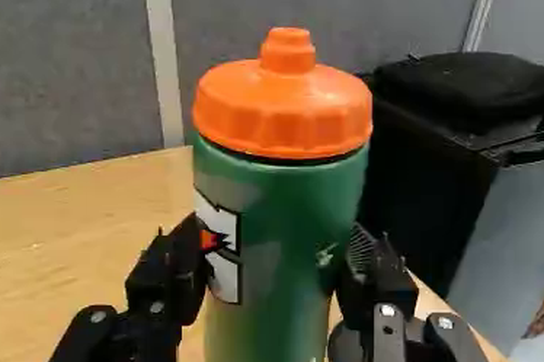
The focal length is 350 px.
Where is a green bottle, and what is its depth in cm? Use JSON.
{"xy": [281, 119], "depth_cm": 10.5}
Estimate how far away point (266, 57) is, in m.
0.118
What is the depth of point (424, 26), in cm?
87.2
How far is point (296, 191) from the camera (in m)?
0.114
